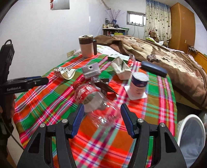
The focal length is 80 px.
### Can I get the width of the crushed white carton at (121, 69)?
Around 2.0 in

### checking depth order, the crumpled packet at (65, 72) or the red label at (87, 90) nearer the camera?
The red label

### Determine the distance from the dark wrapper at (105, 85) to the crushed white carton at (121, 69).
Around 4.2 in

